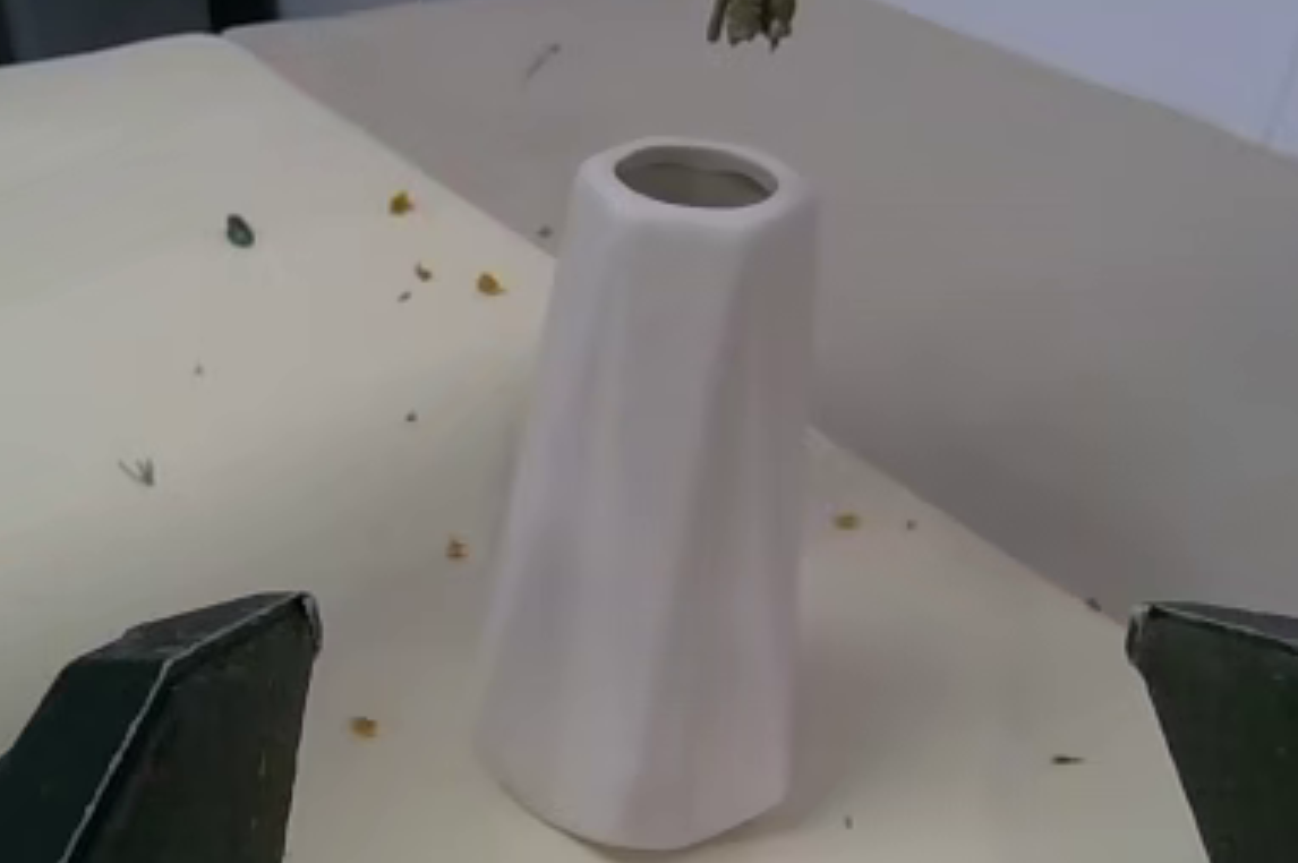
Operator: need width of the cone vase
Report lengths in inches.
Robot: 2.4 inches
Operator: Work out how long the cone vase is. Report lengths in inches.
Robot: 5.8 inches
